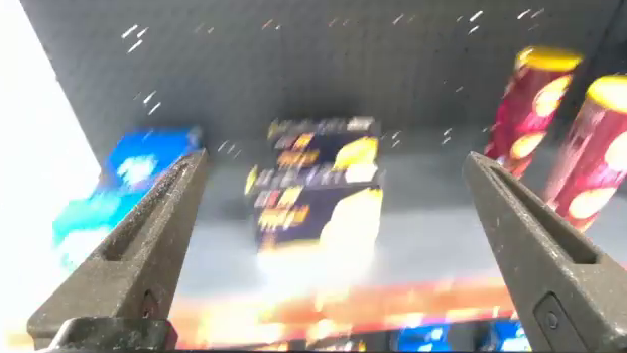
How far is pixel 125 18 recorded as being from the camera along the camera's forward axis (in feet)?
1.67

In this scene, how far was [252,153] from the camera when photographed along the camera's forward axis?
23.67 inches

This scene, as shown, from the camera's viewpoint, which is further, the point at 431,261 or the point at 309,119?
the point at 309,119

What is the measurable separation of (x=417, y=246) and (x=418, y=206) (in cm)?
8.3

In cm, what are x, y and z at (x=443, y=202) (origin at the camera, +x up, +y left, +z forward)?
(-4.0, -20.1, 50.9)

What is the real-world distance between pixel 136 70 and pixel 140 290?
0.58 meters

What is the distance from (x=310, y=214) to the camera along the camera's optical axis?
16.06 inches

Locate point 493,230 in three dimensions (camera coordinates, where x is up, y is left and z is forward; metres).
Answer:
(-0.017, -0.058, 0.105)

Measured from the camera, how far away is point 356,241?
1.461 ft

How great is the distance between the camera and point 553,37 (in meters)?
0.58

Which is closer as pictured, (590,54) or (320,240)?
(320,240)

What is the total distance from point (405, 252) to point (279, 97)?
345 millimetres

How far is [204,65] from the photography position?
55.4cm

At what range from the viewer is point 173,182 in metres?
0.10

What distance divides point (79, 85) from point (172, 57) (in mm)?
170

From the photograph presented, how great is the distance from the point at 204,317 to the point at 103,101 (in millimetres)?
437

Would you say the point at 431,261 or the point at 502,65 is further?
the point at 502,65

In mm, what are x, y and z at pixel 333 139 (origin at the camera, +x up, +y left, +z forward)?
(55, -30, 494)

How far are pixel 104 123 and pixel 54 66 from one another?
11.3 centimetres

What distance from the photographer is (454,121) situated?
2.132 feet

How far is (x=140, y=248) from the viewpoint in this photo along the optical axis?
0.08m
